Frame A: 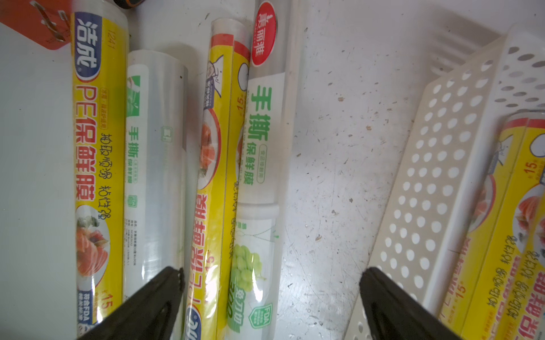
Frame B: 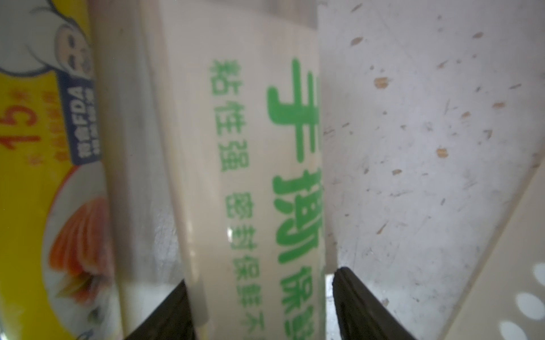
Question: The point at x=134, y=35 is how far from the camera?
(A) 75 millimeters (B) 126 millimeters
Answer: A

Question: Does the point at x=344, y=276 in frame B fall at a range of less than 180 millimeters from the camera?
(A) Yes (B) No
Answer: A

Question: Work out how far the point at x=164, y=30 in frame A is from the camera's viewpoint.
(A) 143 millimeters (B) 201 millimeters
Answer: B

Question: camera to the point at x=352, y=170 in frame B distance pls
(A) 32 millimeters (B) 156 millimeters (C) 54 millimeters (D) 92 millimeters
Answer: D

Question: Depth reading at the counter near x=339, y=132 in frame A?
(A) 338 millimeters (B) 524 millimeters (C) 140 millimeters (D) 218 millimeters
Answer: D

